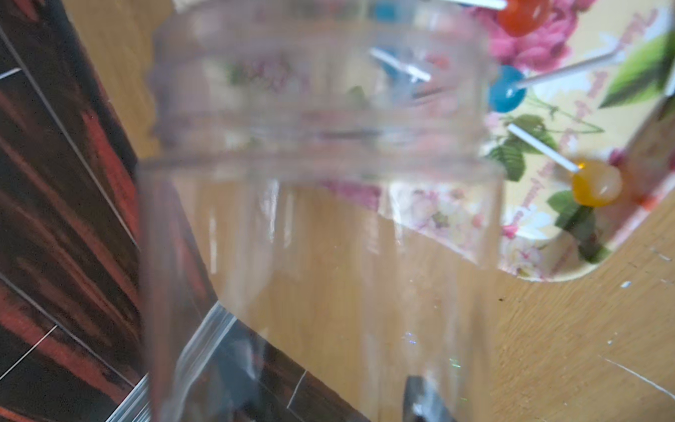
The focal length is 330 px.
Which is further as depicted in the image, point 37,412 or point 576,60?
point 37,412

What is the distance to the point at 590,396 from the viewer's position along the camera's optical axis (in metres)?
0.21

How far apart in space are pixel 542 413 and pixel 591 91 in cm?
22.6

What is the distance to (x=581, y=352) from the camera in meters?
0.20

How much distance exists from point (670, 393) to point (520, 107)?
16.7 centimetres

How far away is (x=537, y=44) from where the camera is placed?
11.4cm

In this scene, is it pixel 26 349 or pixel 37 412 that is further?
pixel 37 412

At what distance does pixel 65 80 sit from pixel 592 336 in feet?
1.32

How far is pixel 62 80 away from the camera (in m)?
0.26

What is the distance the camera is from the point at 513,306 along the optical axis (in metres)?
0.20

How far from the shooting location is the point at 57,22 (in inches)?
9.61

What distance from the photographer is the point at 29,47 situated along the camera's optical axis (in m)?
0.23

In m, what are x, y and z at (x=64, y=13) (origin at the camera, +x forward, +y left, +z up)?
(0.240, 0.212, 0.143)

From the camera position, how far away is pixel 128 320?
415mm

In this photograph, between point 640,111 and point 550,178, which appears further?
point 550,178

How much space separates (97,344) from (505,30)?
1.576ft

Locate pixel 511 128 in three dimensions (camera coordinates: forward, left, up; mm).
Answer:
(134, -65, 30)

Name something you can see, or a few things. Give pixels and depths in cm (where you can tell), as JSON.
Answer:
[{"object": "floral tray", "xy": [626, 74], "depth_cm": 10.9}, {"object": "clear lidless jar", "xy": [316, 223]}]
